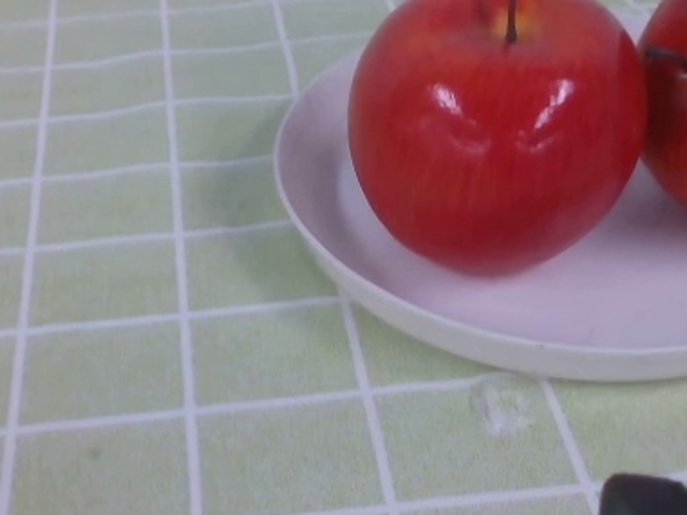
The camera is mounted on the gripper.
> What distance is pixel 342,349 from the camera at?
30.5 centimetres.
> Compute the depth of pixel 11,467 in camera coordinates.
27.3 centimetres.
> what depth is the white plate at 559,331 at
30.8 centimetres.
